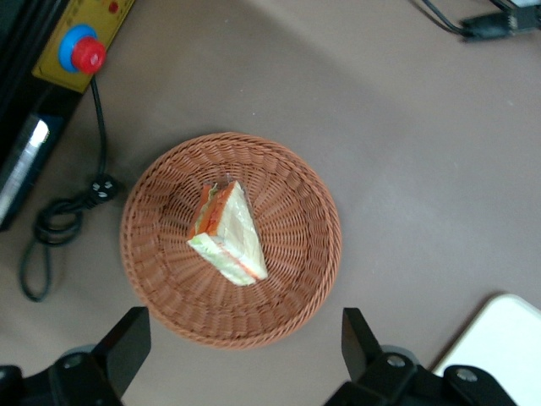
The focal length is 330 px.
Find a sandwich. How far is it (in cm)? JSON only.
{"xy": [226, 237], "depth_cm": 36.2}
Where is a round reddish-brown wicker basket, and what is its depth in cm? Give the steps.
Pixel: (299, 254)
Edges: (171, 149), (292, 330)
Apparent size = sqrt((292 - 171)^2 + (330 - 149)^2) = 218 px
Actual size ≈ 29.1 cm
Depth = focal length * actual size / apparent size = 330 * 29.1 / 218 = 44.1 cm
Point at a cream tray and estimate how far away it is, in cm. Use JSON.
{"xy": [503, 347], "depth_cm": 51.0}
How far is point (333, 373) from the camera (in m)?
0.521
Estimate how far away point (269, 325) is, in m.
0.464
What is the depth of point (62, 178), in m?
0.473
